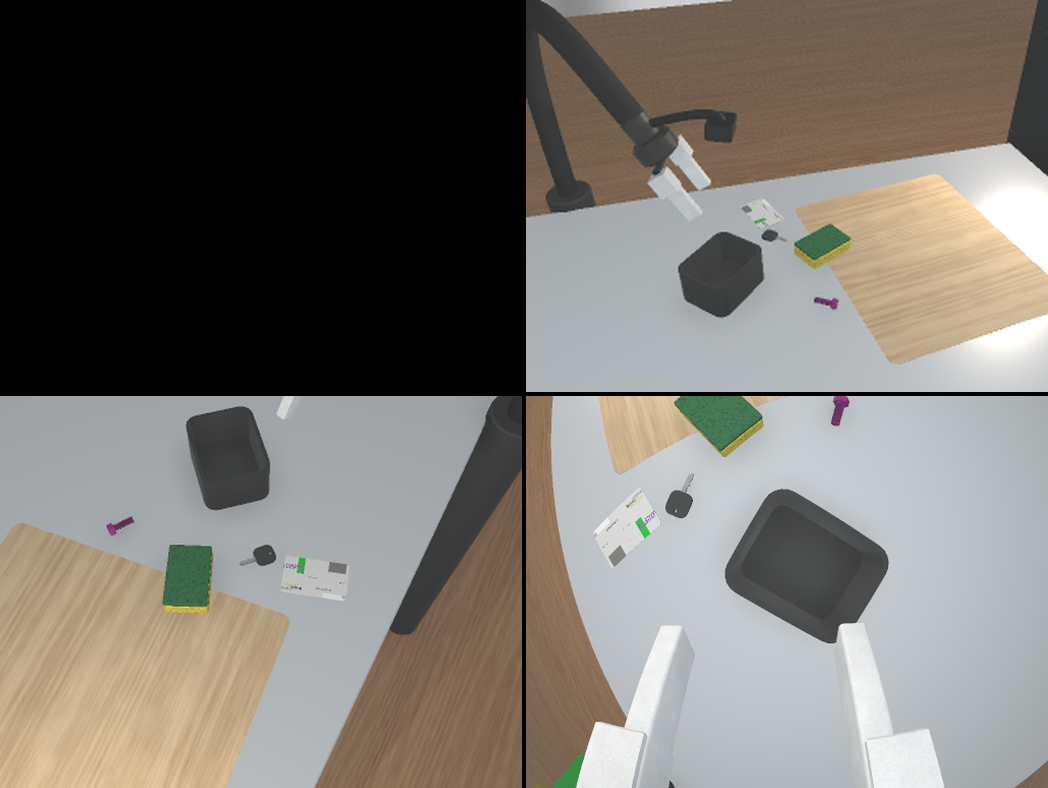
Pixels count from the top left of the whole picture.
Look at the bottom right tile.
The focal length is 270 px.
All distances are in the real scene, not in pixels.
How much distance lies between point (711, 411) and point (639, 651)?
28.3 centimetres

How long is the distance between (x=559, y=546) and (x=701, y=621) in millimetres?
1315

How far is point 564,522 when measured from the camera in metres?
0.252

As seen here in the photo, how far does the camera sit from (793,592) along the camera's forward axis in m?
0.274

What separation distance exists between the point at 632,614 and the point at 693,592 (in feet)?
0.282

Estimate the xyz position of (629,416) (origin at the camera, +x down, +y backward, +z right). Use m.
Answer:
(-0.210, -0.232, -0.194)

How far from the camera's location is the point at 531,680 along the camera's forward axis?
113.0 centimetres

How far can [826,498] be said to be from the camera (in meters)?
0.260

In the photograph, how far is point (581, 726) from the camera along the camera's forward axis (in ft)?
3.900

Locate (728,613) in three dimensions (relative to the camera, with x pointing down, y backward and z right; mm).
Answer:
(23, -279, -62)

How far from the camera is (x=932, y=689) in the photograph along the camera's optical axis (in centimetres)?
30.7

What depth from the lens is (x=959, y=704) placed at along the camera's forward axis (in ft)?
1.037

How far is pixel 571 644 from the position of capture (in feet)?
3.563

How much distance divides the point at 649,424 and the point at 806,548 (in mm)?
237

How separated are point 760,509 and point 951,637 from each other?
0.923 ft

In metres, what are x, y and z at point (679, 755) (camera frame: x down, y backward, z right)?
(0.242, -0.317, -0.158)

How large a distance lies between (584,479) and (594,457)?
3.0 cm

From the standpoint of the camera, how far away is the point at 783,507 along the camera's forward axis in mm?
258
